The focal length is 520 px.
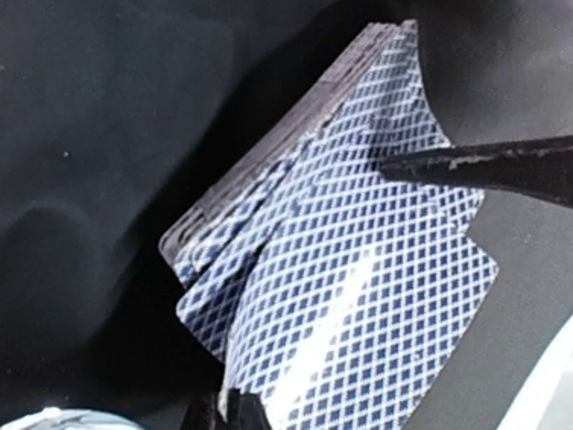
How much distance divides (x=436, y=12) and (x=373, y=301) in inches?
3.94

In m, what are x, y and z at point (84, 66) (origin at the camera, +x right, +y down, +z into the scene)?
(-0.038, -0.027, 0.088)

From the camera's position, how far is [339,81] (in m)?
0.118

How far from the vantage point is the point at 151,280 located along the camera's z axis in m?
0.104

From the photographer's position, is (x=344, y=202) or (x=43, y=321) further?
(x=344, y=202)

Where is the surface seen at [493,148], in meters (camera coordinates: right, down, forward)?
(0.045, -0.013, 0.106)

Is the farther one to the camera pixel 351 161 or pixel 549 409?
pixel 549 409

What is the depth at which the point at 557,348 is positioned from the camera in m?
0.269

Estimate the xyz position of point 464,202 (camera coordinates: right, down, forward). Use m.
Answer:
(0.048, -0.002, 0.134)

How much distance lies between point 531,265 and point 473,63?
0.339ft

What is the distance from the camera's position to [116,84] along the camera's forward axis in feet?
0.305

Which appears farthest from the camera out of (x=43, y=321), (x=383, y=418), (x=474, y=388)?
(x=474, y=388)

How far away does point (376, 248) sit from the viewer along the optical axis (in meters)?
0.116

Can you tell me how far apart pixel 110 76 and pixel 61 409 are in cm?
6.8

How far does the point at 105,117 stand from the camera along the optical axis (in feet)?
0.304

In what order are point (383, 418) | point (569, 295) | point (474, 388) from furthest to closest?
1. point (569, 295)
2. point (474, 388)
3. point (383, 418)

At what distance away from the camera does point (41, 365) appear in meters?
0.091

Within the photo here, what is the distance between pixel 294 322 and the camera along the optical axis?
104 millimetres

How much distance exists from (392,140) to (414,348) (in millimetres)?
49

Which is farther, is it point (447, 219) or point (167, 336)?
point (447, 219)

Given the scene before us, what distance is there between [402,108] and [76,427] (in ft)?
0.341

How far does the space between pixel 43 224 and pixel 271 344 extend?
0.050 meters

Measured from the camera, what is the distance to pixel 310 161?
0.349 feet
